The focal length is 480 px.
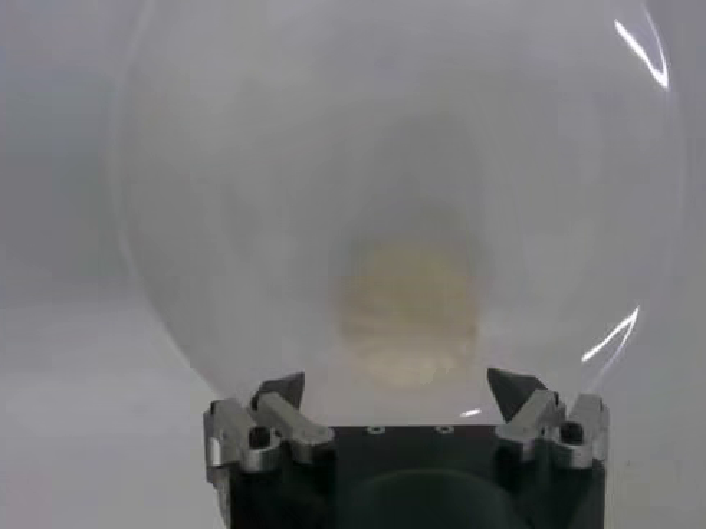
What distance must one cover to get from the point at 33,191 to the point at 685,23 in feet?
1.267

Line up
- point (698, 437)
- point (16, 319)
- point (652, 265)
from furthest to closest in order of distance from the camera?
point (698, 437) → point (652, 265) → point (16, 319)

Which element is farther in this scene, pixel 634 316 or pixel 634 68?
pixel 634 316

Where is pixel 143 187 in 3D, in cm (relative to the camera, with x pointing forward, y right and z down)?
(23.1, -10.0, -3.7)

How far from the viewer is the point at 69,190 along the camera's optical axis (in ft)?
0.794

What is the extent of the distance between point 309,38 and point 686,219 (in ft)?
0.870

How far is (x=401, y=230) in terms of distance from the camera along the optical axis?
26.7cm

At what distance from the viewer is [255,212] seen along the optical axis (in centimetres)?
24.8

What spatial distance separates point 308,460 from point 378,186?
15.8 centimetres

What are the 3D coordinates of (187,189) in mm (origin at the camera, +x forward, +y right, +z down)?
(237, -81, -37)

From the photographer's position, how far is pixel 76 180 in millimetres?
242

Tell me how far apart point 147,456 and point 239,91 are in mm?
199

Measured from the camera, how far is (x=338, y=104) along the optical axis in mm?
252

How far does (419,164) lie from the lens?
0.867 ft

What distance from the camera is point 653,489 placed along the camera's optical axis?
0.320 meters

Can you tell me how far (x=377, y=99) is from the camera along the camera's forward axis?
25.6cm

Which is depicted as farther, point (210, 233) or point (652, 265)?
point (652, 265)

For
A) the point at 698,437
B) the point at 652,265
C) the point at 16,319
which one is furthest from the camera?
the point at 698,437

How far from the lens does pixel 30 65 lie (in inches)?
9.22

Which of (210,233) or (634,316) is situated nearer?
(210,233)

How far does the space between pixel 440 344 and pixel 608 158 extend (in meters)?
0.150

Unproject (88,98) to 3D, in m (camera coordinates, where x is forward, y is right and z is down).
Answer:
(0.239, -0.130, -0.081)

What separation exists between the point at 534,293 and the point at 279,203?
0.527 feet
